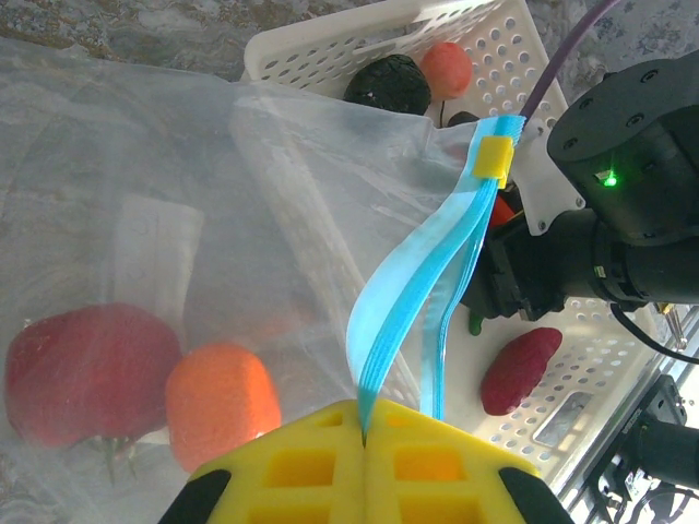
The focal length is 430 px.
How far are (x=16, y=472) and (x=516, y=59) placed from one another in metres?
0.437

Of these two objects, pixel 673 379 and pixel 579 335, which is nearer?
pixel 579 335

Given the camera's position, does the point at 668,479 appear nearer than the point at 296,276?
No

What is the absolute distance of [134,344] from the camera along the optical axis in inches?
9.14

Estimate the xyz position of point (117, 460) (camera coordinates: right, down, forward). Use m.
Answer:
(-0.132, 0.110, 0.236)

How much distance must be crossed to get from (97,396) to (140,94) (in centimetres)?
18.0

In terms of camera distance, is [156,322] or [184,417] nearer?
[184,417]

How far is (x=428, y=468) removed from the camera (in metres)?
0.072

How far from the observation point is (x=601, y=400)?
33.7 centimetres

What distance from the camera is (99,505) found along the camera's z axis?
230mm

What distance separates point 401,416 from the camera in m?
0.080

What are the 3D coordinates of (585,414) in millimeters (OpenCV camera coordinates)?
(180, 118, 331)

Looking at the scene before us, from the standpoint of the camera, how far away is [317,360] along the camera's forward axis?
0.996 ft

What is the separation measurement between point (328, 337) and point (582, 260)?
0.173 meters

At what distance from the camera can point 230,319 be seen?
0.277m

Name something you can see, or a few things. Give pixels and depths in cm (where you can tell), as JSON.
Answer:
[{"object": "matte red tomato", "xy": [87, 371], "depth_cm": 21.7}, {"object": "zip-top bag", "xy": [164, 164], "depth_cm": 26.7}, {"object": "dark red slice", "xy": [522, 369], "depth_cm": 36.0}, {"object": "zipper", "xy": [421, 294]}]

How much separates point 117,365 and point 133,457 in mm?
59

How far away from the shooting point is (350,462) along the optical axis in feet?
0.214
